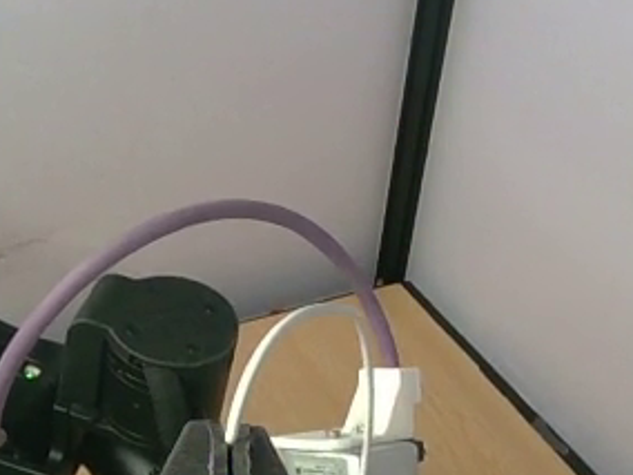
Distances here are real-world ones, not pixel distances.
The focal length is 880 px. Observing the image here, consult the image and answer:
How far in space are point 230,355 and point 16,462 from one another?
0.117 m

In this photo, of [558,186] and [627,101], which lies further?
[558,186]

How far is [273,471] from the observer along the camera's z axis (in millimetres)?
116

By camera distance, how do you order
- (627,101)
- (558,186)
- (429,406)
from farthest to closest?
(429,406), (558,186), (627,101)

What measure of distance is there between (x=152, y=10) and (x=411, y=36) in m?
0.307

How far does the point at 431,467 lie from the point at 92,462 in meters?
0.561

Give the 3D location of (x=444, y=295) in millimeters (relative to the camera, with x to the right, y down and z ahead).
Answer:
(162, 76, 1126)

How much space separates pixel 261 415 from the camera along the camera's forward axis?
0.938m

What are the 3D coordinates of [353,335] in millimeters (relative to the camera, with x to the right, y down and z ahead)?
(44, 121, 1067)

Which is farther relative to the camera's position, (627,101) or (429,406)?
(429,406)

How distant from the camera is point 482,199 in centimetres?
101.7

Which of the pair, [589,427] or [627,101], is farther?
[589,427]

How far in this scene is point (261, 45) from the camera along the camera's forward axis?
3.091 ft

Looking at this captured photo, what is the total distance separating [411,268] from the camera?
118.8cm

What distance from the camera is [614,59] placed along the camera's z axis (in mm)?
802

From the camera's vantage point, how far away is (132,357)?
1.164 feet

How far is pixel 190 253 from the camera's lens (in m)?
1.045

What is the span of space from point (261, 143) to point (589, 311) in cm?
39.7

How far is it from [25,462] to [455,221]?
0.755 m

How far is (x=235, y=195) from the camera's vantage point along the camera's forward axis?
103.0 cm

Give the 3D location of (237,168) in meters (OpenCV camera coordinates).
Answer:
(-0.091, -0.077, 1.012)

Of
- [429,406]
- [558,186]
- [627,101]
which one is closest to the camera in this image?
[627,101]

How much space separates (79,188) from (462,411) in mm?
483
